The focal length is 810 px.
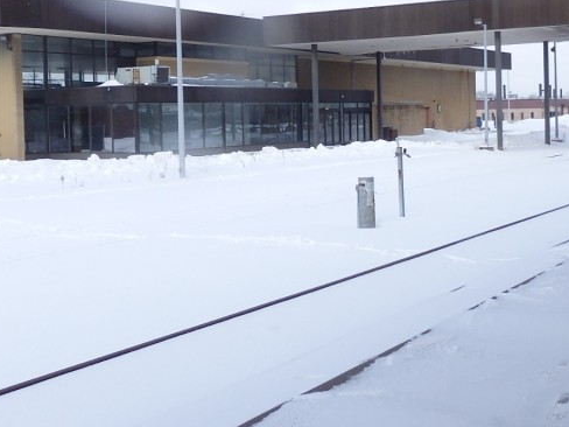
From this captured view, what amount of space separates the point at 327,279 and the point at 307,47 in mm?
37367

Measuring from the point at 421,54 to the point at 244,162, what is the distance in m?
27.0

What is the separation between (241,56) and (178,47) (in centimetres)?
1982

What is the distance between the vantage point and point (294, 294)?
964 cm

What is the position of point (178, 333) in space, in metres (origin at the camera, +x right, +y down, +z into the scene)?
(-1.01, 1.14, 8.27)

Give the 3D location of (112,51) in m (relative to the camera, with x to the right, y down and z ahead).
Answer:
(-8.52, -8.11, 41.15)

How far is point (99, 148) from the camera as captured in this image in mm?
38480

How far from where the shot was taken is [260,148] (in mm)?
42875

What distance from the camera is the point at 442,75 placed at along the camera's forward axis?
6356 centimetres

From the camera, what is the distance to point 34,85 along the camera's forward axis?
37836mm

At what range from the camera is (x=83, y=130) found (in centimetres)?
3886

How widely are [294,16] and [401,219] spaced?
94.0 ft

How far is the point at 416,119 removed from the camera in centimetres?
5892

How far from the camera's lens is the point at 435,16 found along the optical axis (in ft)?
124

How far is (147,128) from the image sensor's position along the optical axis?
3744cm

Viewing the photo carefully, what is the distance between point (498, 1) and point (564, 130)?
2670 centimetres

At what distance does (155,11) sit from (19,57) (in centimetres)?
653

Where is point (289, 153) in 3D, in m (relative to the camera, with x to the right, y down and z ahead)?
(0.26, -2.70, 36.24)
